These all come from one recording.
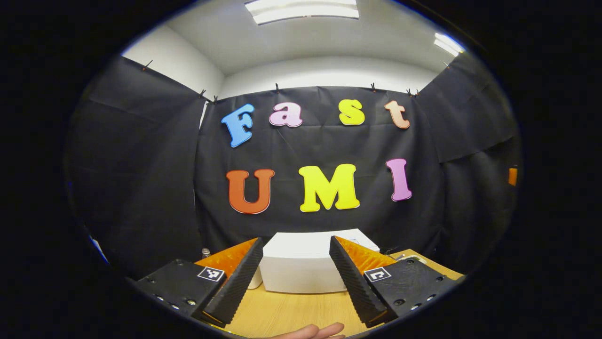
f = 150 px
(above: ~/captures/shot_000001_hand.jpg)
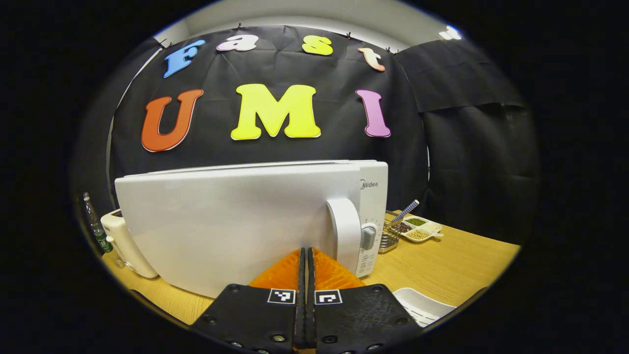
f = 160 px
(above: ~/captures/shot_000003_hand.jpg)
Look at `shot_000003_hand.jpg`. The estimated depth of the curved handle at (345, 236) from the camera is 12.3 centimetres.
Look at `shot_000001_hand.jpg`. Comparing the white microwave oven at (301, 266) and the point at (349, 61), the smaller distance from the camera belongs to the white microwave oven at (301, 266).
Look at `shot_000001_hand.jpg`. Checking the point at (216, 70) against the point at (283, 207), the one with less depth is the point at (283, 207).
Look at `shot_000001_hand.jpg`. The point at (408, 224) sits 69.3 centimetres from the camera.
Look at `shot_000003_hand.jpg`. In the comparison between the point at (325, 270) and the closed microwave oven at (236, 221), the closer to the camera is the point at (325, 270).
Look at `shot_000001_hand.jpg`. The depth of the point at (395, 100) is 91.3 centimetres.
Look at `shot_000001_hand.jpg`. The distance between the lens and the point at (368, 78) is 111.7 centimetres.
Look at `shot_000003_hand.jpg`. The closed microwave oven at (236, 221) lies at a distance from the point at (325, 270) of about 8.8 centimetres.
